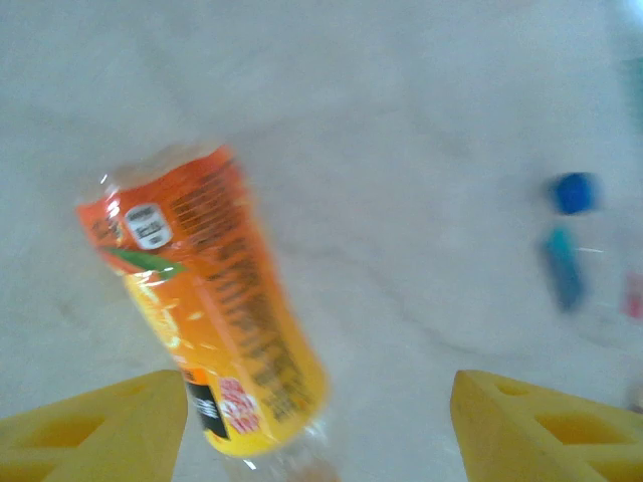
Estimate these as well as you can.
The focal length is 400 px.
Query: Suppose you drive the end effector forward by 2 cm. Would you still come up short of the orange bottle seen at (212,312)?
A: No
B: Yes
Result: B
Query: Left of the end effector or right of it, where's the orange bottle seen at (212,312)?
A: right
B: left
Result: B
